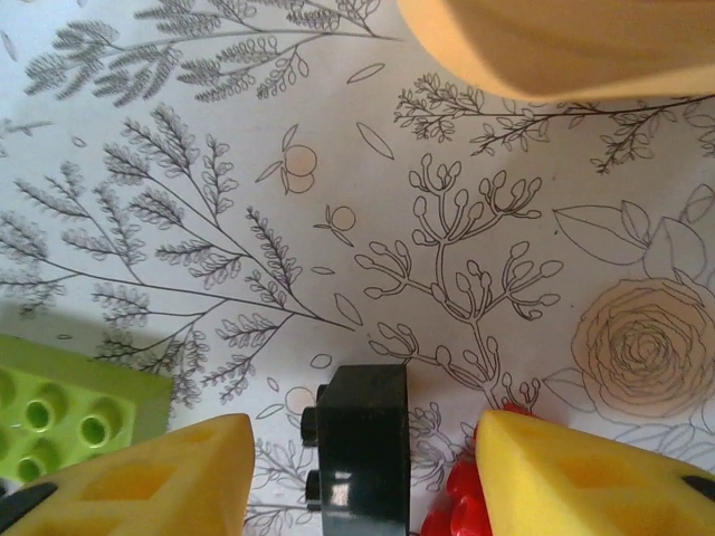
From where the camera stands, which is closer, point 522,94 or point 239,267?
point 522,94

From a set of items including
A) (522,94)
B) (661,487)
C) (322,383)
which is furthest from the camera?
(322,383)

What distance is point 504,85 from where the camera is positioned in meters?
0.11

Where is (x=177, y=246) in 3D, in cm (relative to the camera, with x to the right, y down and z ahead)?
(-5.5, -0.6, 12.9)

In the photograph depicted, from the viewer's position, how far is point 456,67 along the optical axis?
0.11 metres

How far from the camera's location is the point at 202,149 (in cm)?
12.6

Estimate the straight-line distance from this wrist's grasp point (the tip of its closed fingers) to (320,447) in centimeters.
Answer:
1.0

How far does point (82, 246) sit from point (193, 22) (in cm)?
7.4

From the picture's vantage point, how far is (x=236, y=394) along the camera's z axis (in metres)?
0.13

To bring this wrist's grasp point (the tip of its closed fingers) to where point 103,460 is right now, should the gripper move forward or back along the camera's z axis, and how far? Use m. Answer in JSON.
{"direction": "back", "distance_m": 0.023}

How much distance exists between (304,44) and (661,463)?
0.405ft

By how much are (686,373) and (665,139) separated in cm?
6.2

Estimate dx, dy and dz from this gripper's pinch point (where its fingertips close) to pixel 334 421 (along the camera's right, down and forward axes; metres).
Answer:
(-0.007, -0.003, -0.001)

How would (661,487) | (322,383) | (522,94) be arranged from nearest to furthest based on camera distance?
(661,487), (522,94), (322,383)

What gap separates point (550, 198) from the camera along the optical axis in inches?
4.56

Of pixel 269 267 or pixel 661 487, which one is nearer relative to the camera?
pixel 661 487

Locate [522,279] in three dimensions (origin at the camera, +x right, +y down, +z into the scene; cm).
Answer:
(4.4, 0.3, 11.8)

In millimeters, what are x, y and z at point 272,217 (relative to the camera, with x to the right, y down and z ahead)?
(-25, -14, 125)

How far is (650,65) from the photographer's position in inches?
4.15

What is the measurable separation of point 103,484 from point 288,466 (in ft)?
0.24

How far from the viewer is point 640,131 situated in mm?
112

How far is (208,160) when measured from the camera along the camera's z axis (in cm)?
12.6

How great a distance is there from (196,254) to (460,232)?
7.7 cm

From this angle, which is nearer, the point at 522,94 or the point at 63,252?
the point at 522,94

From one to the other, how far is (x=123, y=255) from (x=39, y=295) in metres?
0.03

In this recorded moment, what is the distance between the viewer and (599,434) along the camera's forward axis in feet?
0.39

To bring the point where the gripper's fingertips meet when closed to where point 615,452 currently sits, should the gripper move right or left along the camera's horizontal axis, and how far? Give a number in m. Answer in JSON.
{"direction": "right", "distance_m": 0.040}
